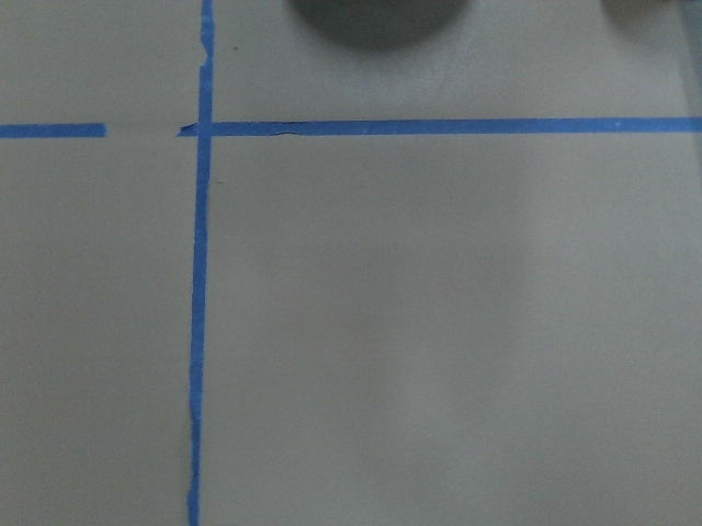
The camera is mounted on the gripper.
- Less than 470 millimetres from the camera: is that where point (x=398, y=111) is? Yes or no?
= yes
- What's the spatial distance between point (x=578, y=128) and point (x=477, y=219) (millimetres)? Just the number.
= 92
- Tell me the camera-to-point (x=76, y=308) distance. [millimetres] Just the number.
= 362
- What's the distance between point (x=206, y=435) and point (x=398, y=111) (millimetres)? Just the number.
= 264
